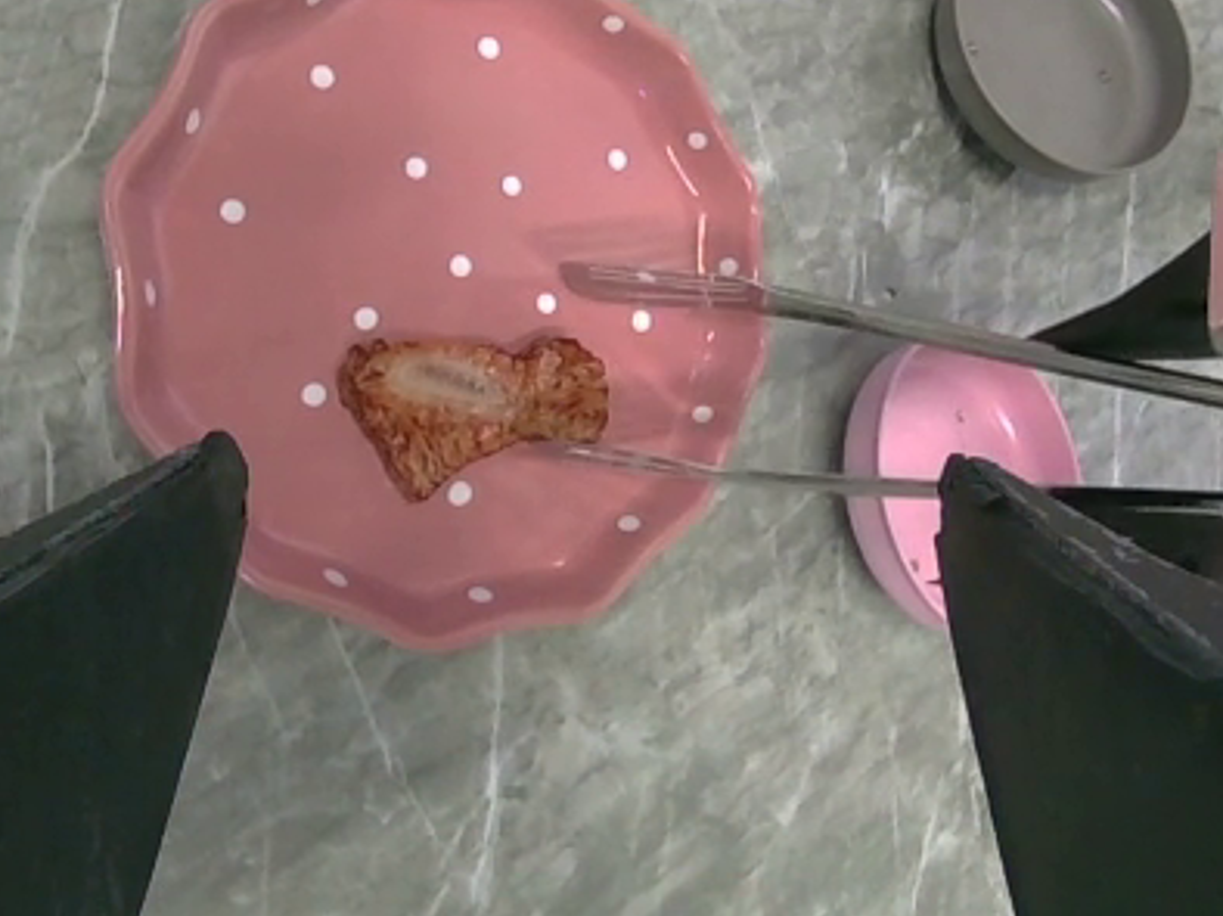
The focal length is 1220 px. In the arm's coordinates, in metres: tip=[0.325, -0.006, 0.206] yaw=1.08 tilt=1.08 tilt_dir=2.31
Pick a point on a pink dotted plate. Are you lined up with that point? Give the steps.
Pink dotted plate: at (423, 116)
Spot straight below the gripper: (211, 459)
Gap right in the picture ≈ 0.050 m
Gap up in the picture ≈ 0.096 m
Picture right, in the arm's axes = (cos(yaw), sin(yaw)) = (cos(1.08), sin(1.08)) = (0.471, 0.882)
Picture up, in the arm's axes = (-sin(yaw), cos(yaw)) = (-0.882, 0.471)
Move = gap right × picture right + gap up × picture up = 0.050 × (0.471, 0.882) + 0.096 × (-0.882, 0.471) = (-0.061, 0.089) m
New position = tip + move = (0.325, -0.006) + (-0.061, 0.089) = (0.264, 0.083) m
Distance to move = √((-0.061)² + 0.089²) = 0.108 m
Lined up (within 0.02 m)? 0.108 ≥ 0.02, so no
